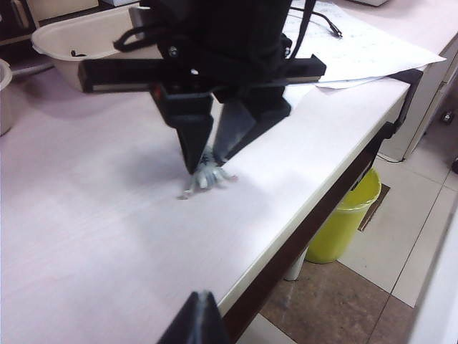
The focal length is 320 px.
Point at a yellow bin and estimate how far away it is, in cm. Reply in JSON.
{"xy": [330, 243], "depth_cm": 94.9}
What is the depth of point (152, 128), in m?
0.315
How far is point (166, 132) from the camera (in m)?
0.311
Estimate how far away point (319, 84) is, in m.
0.384
